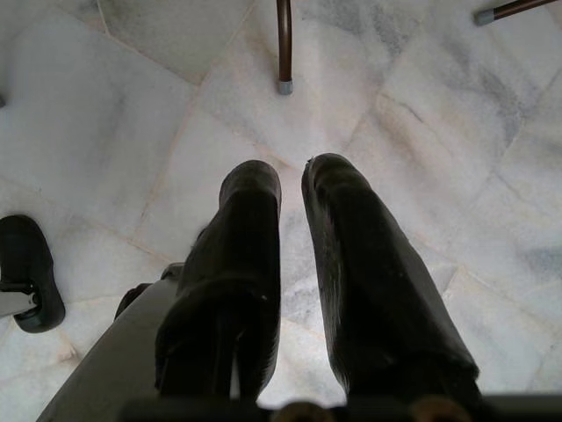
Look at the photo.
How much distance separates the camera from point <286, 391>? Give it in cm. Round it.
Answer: 67 cm, roughly.
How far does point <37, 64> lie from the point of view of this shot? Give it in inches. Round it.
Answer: I'd say 23 in.
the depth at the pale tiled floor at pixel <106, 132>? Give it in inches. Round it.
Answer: Approximately 24 in.
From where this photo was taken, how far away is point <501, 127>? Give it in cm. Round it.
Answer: 70 cm from the camera.
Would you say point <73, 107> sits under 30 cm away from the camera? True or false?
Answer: false
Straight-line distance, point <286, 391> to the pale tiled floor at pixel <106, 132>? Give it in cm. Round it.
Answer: 57 cm
